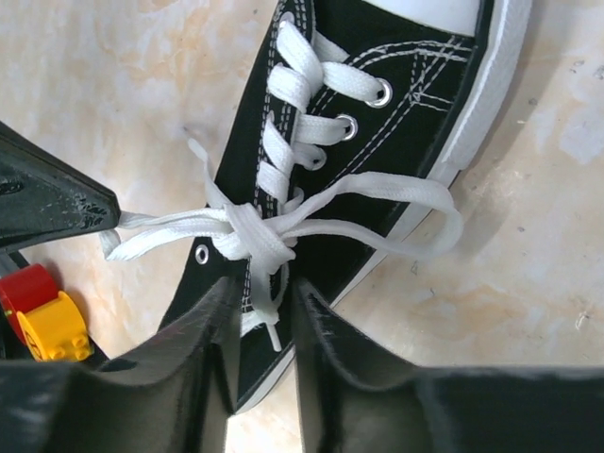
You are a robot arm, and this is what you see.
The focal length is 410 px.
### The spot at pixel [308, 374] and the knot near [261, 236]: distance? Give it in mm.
Roughly 51 mm

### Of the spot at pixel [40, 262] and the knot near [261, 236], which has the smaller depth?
The knot near [261, 236]

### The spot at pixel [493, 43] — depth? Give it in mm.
Roughly 124 mm

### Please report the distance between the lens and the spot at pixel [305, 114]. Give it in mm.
Roughly 138 mm

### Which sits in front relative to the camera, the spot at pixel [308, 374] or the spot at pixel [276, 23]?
The spot at pixel [308, 374]

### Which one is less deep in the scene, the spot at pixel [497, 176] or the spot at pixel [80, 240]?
The spot at pixel [497, 176]

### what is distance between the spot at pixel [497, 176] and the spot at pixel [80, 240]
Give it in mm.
Roughly 270 mm

